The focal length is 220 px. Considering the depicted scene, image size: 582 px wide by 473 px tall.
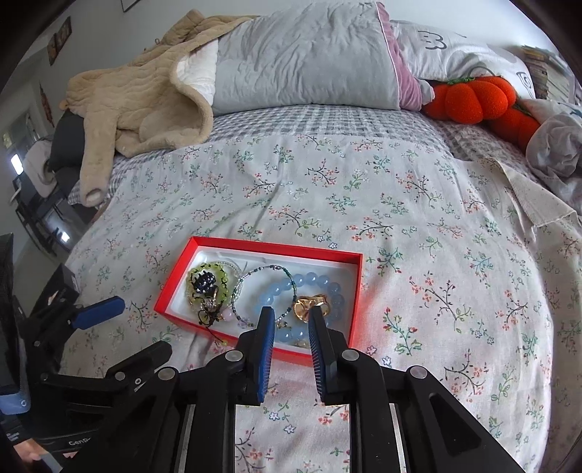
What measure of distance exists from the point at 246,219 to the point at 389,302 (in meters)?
0.217

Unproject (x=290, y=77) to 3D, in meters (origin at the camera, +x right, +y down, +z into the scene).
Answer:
(-0.005, -0.500, 0.483)

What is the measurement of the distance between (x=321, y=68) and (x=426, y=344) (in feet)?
2.116

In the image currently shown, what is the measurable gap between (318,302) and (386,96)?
1.899 feet

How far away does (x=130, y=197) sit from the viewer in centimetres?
48.9

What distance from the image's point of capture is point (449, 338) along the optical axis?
170 mm

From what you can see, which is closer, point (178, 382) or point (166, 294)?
point (178, 382)

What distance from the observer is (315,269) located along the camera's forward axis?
197 mm

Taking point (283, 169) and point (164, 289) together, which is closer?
point (164, 289)

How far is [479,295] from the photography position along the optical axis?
18.4 cm

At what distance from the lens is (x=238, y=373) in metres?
0.073

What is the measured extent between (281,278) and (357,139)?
0.306 metres

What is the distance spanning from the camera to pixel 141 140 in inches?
26.00

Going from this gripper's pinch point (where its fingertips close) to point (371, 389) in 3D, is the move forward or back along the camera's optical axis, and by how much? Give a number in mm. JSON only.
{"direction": "back", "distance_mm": 71}

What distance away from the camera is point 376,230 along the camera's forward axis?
10.36 inches

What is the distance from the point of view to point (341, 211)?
30.6cm

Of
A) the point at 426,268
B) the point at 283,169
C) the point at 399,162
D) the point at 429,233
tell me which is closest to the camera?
the point at 426,268

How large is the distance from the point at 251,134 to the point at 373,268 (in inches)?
14.99

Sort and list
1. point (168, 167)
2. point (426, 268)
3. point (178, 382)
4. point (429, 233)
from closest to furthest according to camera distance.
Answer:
point (178, 382) < point (426, 268) < point (429, 233) < point (168, 167)

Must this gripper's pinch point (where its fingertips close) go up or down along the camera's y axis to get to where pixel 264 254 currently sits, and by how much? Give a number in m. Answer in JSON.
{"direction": "up", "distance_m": 0.038}

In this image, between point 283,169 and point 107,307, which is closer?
point 107,307

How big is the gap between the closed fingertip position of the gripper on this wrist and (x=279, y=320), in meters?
0.048

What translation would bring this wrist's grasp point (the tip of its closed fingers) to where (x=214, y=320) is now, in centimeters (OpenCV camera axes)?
(-6.8, 1.9, 5.2)

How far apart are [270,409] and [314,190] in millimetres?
308

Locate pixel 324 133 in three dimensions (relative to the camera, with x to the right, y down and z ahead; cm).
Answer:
(6.4, -24.0, 39.0)

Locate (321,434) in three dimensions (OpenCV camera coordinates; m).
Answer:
(0.025, 0.150, 0.144)

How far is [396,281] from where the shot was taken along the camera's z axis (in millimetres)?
217
